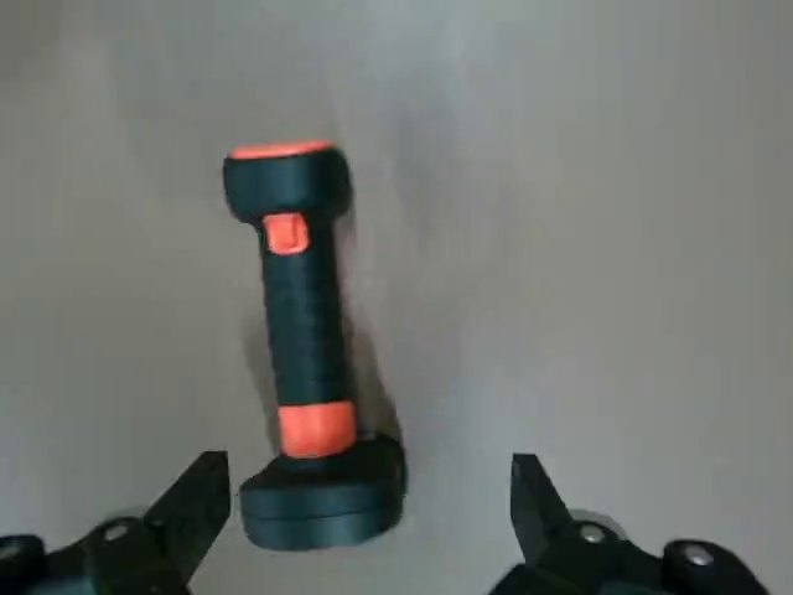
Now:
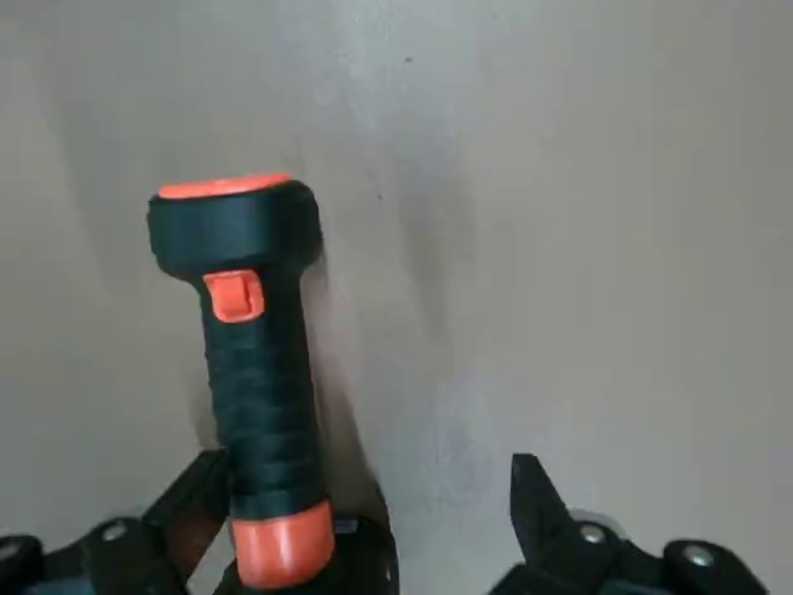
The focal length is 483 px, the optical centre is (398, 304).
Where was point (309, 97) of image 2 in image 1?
[342, 72]
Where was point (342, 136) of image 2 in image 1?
[370, 106]
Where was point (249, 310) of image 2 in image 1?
[295, 244]
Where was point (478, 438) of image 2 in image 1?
[482, 369]
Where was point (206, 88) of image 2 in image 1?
[256, 64]
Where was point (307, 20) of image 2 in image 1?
[342, 5]
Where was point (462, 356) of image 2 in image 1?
[469, 298]
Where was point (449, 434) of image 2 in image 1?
[456, 365]
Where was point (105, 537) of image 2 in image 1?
on the gripper
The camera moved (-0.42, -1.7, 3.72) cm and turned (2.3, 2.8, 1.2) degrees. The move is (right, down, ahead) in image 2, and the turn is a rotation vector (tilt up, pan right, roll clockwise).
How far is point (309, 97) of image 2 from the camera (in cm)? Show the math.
Same point in image 1: (342, 72)
Lens distortion: small
Without the rotation = (342, 72) rotated by (-2.3, -2.8, -1.2) degrees = (315, 95)
Shift in x = 315 − 309 = 6 px, too small to triangulate
Depth ≈ 19.2 cm
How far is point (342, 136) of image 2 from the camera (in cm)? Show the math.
Same point in image 1: (370, 106)
Lens distortion: small
Without the rotation = (370, 106) rotated by (-2.3, -2.8, -1.2) degrees = (343, 128)
Shift in y = 128 − 136 = -8 px, too small to triangulate
Depth ≈ 19.6 cm
